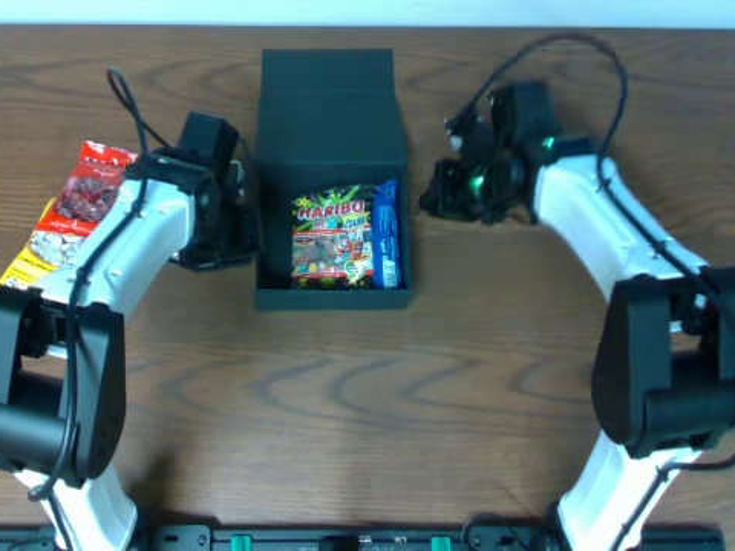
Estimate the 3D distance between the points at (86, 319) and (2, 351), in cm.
6.1
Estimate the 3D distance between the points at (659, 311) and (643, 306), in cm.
1.1
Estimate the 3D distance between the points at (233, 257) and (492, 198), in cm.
29.7
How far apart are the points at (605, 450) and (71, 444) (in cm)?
41.8
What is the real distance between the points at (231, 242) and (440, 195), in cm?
24.2
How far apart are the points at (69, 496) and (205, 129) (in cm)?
36.9
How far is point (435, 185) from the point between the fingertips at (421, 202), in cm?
4.5
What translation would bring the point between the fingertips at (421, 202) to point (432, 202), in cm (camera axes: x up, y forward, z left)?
-1.0, -9.4, 0.1
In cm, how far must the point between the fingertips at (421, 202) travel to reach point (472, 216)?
10.2
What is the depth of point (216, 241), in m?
0.76
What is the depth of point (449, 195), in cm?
80.0
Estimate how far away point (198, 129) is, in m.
0.71
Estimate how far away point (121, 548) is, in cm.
66.1
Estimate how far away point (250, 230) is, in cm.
80.5
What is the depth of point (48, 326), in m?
0.49
